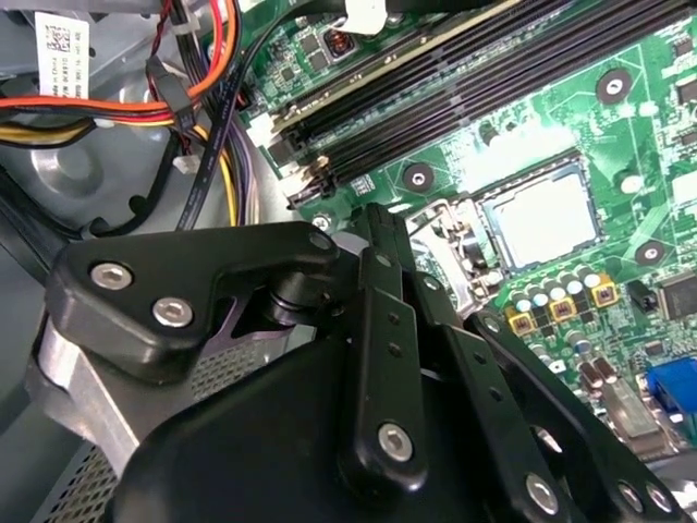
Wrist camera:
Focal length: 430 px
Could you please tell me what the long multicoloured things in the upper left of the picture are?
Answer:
Bundled cables
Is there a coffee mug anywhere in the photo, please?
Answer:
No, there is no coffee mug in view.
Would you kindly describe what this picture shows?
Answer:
A black robotic hand reaches into an open computer case containing a green motherboard and colourful cables.
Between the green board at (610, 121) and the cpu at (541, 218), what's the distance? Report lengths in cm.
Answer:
4.2 centimetres.
